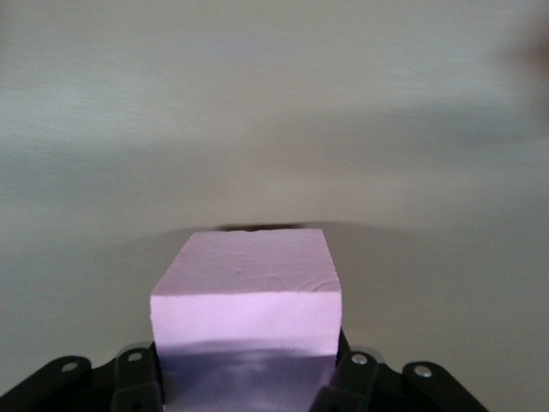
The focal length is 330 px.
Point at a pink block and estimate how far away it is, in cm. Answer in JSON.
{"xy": [246, 302], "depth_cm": 10.5}
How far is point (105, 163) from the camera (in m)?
0.17
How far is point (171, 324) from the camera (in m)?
0.11
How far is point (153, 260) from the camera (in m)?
0.18
